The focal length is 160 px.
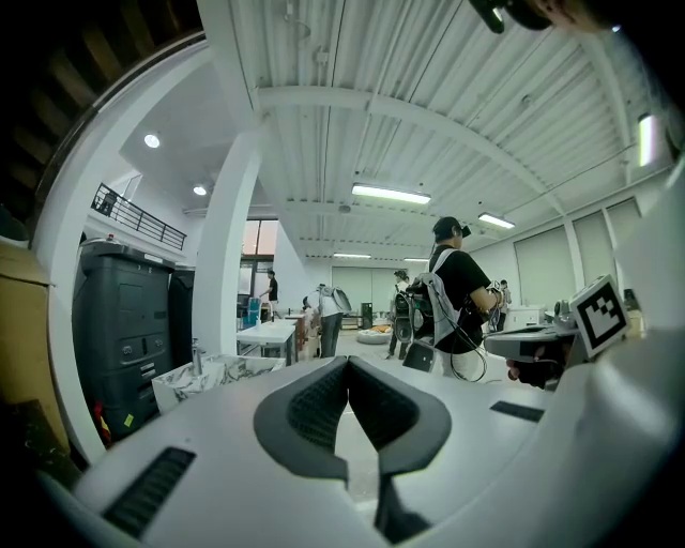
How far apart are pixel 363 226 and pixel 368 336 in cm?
281.9

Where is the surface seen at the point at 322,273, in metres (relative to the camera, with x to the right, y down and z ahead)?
(-0.756, -0.061, 5.167)

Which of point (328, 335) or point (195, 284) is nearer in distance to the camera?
point (195, 284)

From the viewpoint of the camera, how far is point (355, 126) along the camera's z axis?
1407mm

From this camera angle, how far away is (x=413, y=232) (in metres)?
4.093

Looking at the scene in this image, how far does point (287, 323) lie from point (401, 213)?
3000 mm

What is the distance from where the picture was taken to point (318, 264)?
5.207 meters

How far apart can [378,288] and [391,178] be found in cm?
354.3

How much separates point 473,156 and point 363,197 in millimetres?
1869

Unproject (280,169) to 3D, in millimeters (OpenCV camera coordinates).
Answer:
(-912, -1481, 1943)

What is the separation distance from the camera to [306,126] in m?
1.384

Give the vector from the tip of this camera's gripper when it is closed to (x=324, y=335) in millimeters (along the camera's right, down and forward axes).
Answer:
(-361, 941, 2459)

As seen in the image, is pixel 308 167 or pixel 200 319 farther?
pixel 308 167

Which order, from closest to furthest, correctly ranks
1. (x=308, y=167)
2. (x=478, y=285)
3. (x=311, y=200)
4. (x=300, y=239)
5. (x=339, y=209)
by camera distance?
(x=478, y=285) < (x=308, y=167) < (x=339, y=209) < (x=311, y=200) < (x=300, y=239)

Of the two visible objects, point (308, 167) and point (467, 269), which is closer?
point (467, 269)

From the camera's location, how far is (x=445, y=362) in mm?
759

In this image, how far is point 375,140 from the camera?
62.08 inches

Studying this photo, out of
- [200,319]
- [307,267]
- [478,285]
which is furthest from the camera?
[307,267]

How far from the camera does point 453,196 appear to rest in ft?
8.258

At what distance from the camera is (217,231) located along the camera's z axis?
3.104 ft

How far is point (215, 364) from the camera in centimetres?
66.9

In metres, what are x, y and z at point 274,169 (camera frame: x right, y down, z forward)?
(-0.969, -1.433, 1.862)

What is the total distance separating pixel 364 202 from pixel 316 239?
6.923ft

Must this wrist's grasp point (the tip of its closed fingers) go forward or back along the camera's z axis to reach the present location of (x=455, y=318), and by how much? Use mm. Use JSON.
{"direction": "forward", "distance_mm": 659}

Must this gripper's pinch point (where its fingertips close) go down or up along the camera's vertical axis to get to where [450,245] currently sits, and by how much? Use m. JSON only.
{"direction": "up", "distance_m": 0.250}

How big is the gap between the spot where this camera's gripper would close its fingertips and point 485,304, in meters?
0.961

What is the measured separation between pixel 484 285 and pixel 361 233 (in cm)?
379.8
